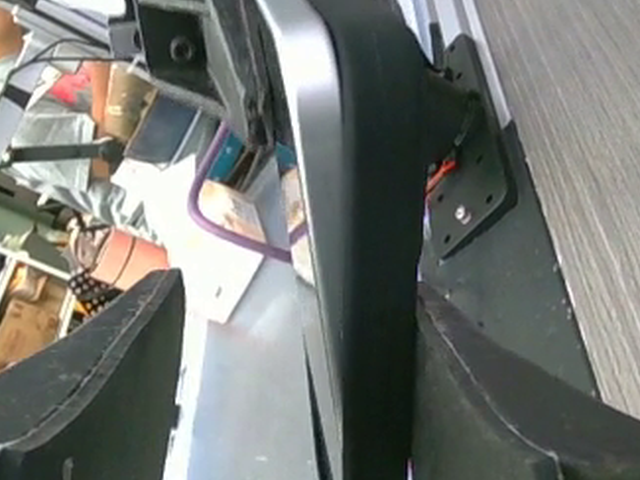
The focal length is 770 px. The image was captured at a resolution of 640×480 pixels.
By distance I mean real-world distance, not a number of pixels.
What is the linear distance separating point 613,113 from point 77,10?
1.786 ft

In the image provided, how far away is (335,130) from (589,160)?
0.345m

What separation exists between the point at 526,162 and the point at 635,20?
10.0 centimetres

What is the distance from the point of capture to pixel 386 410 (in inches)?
4.92

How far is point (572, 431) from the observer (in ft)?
0.247

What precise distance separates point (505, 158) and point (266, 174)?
0.453 meters

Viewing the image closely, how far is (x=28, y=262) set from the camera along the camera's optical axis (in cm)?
361.9

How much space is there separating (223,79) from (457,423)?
0.335 ft

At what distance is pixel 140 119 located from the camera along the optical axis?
35.73 inches

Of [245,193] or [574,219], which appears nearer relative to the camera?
[574,219]

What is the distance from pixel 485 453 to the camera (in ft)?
0.258

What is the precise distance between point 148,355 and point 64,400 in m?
0.032

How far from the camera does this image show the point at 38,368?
94 millimetres

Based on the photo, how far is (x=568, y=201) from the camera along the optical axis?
16.58 inches

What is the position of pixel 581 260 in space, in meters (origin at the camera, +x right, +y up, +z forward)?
(0.132, -0.010, 0.393)

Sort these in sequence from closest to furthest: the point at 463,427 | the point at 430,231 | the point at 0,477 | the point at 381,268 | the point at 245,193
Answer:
the point at 0,477 → the point at 463,427 → the point at 381,268 → the point at 430,231 → the point at 245,193

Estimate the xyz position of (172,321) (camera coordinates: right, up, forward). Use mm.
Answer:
(-26, -14, 136)

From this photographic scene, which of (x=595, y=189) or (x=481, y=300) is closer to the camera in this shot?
(x=595, y=189)

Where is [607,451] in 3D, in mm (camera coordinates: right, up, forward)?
(25, -18, 67)

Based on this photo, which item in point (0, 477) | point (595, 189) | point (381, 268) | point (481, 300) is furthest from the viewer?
point (481, 300)

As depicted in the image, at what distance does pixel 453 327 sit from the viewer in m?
0.113

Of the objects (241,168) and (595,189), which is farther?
(241,168)

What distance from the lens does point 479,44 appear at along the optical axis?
23.16 inches
